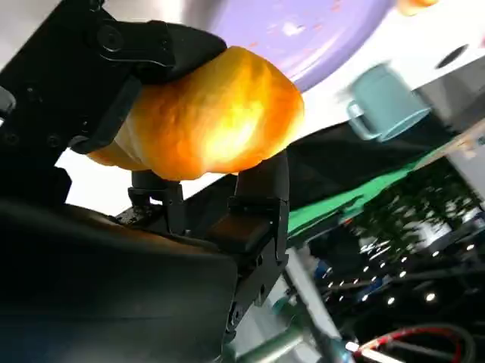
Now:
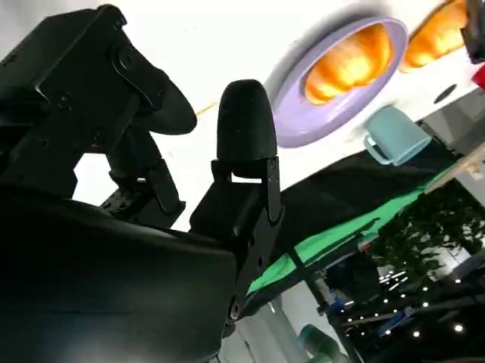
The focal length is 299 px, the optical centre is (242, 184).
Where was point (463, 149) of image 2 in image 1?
[460, 126]
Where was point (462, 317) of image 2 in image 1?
[436, 287]
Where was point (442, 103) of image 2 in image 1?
[446, 69]
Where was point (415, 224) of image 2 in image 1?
[402, 198]
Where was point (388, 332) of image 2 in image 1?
[365, 297]
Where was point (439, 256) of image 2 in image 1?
[421, 231]
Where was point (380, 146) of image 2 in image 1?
[366, 116]
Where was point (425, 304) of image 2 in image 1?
[402, 273]
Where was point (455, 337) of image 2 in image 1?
[426, 305]
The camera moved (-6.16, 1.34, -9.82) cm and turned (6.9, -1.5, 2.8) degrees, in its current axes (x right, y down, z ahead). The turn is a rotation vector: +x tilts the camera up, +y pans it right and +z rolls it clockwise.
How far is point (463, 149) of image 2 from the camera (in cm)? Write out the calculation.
Same point in image 1: (460, 126)
Lens distortion: small
Without the rotation = (460, 126) rotated by (-6.9, 1.5, -2.8) degrees = (466, 151)
Parallax in x = 466 - 463 = 3 px, too small to triangulate
Estimated depth ≈ 163.9 cm
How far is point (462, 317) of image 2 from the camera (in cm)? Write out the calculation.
Same point in image 1: (436, 287)
Lens distortion: small
Without the rotation = (436, 287) rotated by (-6.9, 1.5, -2.8) degrees = (463, 321)
Parallax in y = 321 - 317 = 4 px, too small to triangulate
Estimated depth ≈ 404.2 cm
